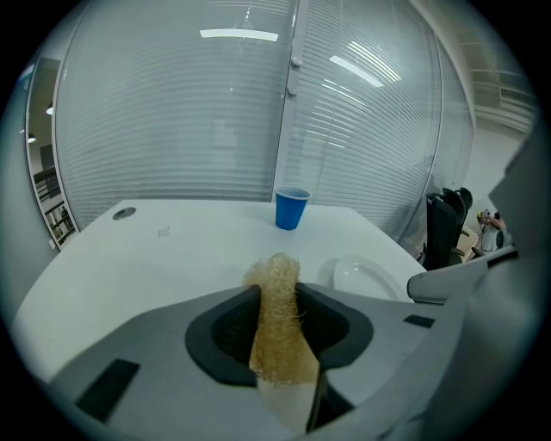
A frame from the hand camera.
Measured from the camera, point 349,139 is 39.6 cm away.
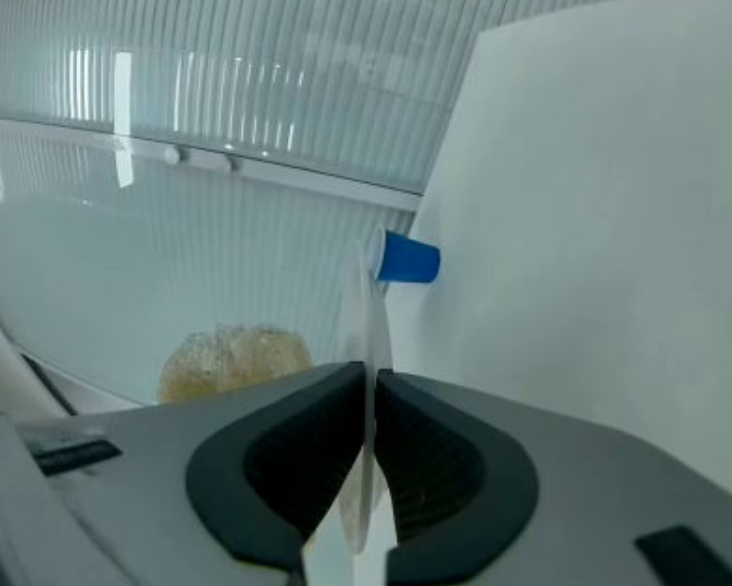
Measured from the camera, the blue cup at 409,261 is 31.8 cm away.
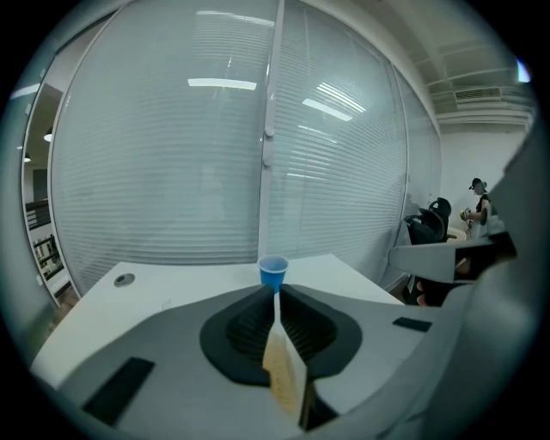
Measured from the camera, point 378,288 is 28.6 cm away.
